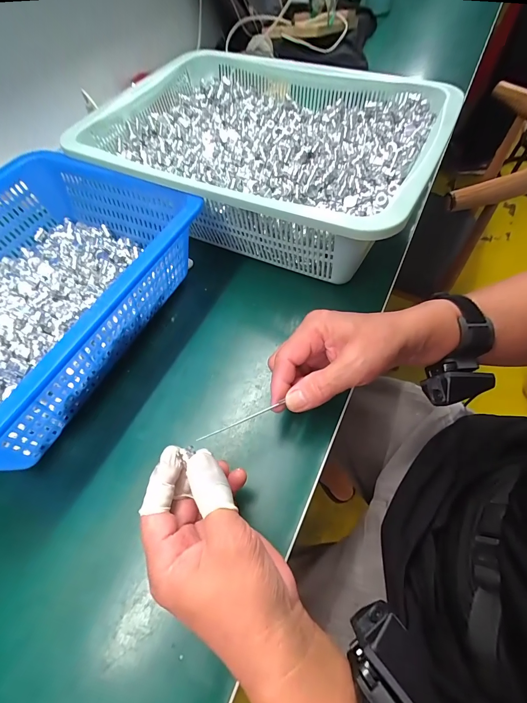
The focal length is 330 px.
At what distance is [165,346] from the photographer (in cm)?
40.8

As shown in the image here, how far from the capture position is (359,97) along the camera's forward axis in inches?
19.40

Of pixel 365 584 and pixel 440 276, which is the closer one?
pixel 365 584

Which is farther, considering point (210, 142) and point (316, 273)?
point (210, 142)

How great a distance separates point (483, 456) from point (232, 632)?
1.261 ft

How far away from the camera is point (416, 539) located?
15.29 inches

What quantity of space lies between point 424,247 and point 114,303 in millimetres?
716

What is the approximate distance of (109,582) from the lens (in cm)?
34.0

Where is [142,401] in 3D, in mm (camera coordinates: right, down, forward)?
(-142, 58, 387)

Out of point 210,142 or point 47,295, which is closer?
point 47,295

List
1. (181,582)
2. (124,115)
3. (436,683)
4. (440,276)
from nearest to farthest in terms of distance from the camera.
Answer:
(181,582) → (436,683) → (124,115) → (440,276)

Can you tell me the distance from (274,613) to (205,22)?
1.085 meters

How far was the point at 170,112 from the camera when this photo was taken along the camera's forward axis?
0.526 m

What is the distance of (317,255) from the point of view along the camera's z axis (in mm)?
368

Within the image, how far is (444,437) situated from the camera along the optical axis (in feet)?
1.451

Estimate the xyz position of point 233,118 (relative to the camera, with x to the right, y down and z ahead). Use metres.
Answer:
(-0.045, -0.357, 0.507)

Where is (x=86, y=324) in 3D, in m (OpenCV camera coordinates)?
(-0.142, -0.022, 0.265)

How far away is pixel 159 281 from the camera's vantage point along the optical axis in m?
0.366

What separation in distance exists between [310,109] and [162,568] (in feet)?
2.036

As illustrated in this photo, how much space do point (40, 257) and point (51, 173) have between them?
11.4 cm

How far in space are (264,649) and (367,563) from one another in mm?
287

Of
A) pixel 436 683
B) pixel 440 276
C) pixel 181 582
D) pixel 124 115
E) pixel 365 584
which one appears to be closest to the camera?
pixel 181 582

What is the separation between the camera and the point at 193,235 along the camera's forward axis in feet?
1.515
